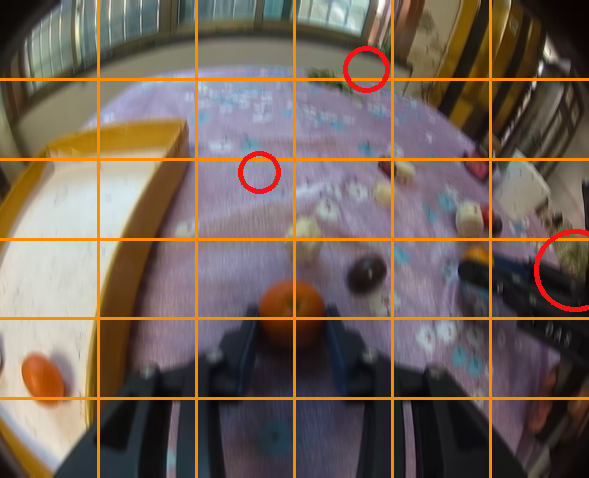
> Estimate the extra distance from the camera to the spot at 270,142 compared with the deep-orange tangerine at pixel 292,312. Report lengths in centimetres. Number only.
11.7
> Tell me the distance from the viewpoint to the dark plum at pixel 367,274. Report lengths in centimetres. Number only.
12.9
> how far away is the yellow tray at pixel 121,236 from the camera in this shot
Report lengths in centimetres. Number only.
9.5
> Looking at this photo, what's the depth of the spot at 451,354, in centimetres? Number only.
12.1
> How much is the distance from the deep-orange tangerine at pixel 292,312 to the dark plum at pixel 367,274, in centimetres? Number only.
5.5
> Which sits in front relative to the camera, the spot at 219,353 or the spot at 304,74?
spot at 219,353
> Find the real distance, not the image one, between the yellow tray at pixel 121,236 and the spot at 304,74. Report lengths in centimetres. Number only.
54.5
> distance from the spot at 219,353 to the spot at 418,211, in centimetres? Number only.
20.6
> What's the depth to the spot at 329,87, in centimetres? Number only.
39.3
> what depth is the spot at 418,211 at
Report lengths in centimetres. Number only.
19.2
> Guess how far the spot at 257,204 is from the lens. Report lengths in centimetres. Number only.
15.9
